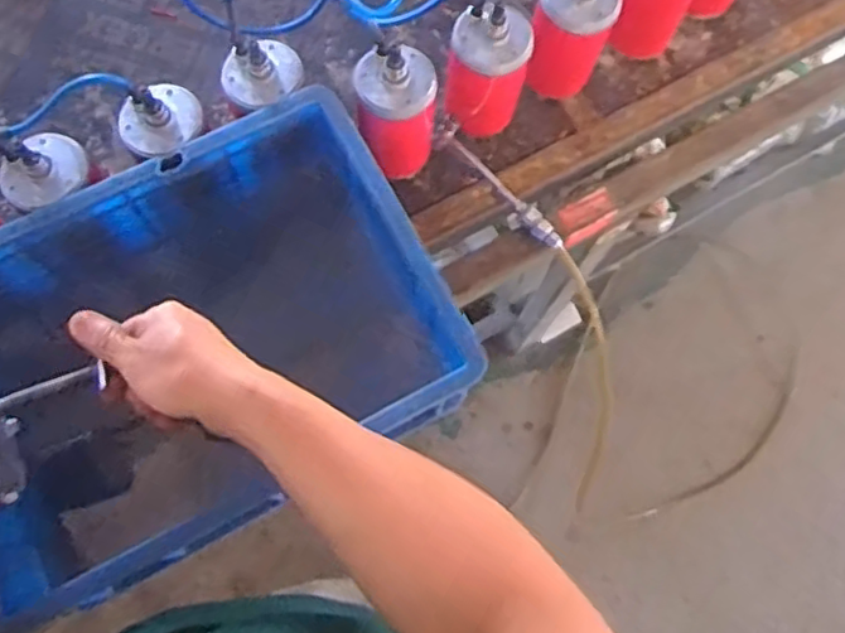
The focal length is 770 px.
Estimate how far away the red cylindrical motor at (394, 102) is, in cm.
75.5
